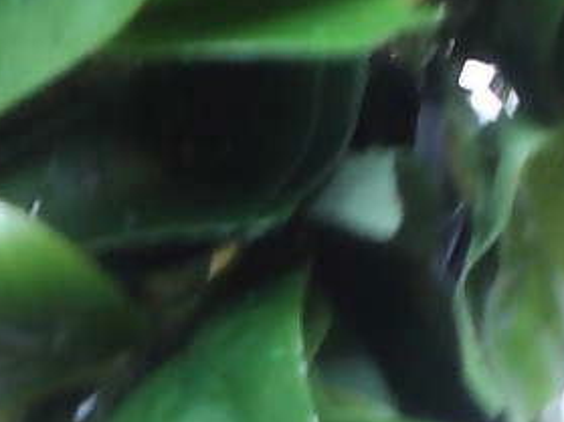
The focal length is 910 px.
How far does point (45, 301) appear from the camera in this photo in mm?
141

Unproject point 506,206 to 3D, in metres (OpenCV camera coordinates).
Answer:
(0.033, -0.001, 0.135)

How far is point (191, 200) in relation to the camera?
0.454ft

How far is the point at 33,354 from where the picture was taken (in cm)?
14.8

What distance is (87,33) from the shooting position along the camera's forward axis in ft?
0.34

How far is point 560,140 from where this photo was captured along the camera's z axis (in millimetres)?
147

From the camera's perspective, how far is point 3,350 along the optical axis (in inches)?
5.77

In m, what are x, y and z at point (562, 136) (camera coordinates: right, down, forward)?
(0.046, -0.012, 0.146)

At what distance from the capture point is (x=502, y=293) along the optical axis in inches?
5.79

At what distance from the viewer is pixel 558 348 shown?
0.513ft

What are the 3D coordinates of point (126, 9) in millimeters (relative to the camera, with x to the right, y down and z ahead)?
(-17, -22, 100)

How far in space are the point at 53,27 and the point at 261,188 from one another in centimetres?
4.0

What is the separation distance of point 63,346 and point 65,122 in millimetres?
35

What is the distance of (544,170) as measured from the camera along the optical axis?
5.88 inches
